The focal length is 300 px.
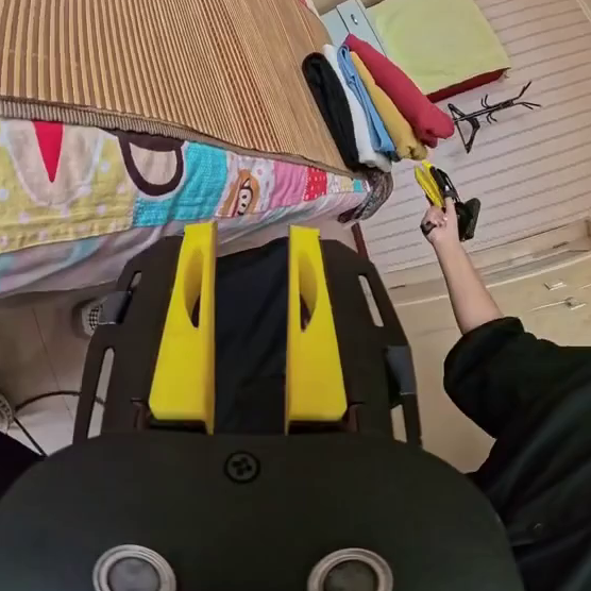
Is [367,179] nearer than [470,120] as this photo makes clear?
Yes

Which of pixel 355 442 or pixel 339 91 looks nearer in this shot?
pixel 355 442

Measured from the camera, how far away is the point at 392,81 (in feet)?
2.385

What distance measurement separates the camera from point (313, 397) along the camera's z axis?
0.234 ft

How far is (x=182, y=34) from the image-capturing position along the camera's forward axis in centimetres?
27.9

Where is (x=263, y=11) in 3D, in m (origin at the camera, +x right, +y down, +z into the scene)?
(-0.065, -0.756, 0.562)

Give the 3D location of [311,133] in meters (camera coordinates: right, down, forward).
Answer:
(0.046, -0.367, 0.621)

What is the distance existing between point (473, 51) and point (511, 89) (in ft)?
1.873

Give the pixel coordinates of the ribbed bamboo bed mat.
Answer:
(29, 11)

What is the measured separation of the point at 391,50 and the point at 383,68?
6.351 ft

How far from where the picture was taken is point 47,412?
2.219 ft

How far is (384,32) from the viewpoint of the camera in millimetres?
1893

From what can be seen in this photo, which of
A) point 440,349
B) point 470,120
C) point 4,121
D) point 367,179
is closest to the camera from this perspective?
point 4,121

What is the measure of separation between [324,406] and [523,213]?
129.26 inches

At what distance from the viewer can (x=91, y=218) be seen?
0.215m

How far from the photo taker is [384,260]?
308.8 centimetres

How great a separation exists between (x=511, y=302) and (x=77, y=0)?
84.34 inches

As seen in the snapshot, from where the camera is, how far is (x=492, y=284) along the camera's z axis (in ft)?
6.417
